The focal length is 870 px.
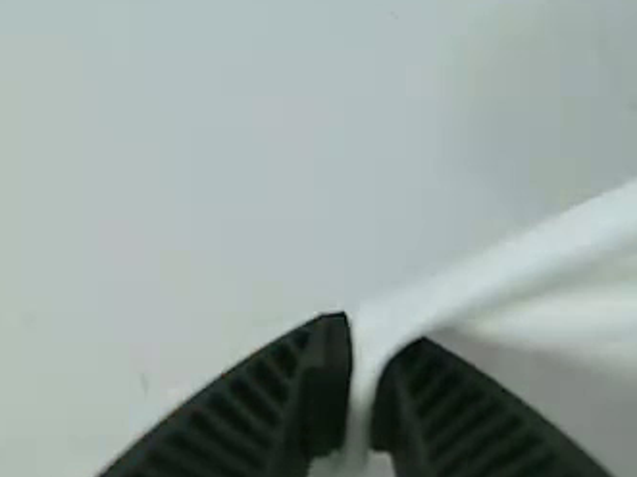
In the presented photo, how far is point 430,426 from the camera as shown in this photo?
106 mm

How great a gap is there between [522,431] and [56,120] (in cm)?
20.8

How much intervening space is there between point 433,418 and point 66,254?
0.228 m

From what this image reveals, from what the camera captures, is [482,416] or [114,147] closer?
[482,416]

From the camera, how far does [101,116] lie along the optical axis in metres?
0.274

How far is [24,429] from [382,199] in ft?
0.578

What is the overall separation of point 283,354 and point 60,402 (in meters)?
0.265

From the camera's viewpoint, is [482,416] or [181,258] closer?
[482,416]

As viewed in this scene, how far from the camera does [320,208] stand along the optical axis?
0.316 metres

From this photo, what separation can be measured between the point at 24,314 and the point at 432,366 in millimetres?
242

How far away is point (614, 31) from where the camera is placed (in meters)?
0.281

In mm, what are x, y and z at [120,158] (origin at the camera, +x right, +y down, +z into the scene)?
(-63, -26, 286)

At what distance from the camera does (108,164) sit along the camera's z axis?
0.287 m

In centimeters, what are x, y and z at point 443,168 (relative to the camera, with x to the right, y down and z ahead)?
(4.5, -2.5, 31.2)

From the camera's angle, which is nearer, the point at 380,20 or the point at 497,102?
the point at 380,20

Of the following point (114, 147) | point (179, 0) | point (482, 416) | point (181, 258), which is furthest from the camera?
point (181, 258)

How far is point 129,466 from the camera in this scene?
0.100 metres

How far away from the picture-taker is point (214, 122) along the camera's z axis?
0.924 ft

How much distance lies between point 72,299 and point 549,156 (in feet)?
0.595

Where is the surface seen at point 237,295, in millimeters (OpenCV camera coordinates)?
(-31, 22, 339)

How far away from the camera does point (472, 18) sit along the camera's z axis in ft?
0.884

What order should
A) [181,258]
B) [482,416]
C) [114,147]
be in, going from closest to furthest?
[482,416]
[114,147]
[181,258]

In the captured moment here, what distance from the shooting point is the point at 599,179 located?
12.88 inches
